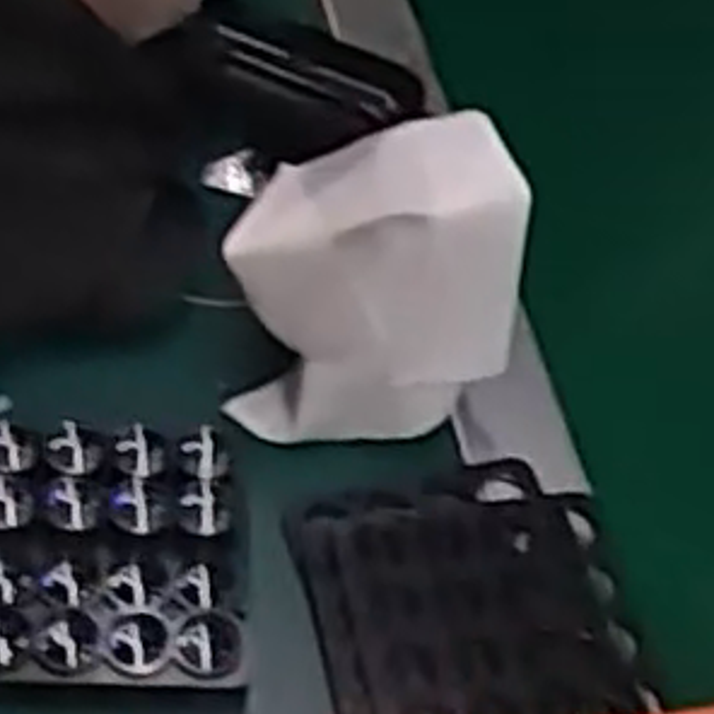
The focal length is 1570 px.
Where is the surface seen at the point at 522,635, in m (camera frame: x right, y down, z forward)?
(0.057, 0.098, 0.556)

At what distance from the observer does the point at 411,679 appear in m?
0.54

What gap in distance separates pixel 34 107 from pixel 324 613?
24.9 cm

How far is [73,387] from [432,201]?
167mm

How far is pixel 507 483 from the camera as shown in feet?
2.01

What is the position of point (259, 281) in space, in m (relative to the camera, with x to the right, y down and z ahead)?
(-0.035, -0.027, 0.561)

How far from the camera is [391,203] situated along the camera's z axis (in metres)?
0.54

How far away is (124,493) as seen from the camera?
0.55 m

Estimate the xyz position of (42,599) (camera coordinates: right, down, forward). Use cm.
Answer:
(-10.8, 8.3, 53.1)

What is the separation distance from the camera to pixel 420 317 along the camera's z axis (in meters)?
0.57

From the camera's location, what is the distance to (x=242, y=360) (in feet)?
2.06

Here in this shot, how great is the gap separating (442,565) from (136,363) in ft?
0.47

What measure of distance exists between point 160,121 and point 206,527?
0.20m

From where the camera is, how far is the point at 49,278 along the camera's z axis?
2.005 feet

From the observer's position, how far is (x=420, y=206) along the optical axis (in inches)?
21.17

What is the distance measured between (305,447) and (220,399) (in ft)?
0.13

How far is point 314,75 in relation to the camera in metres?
0.70
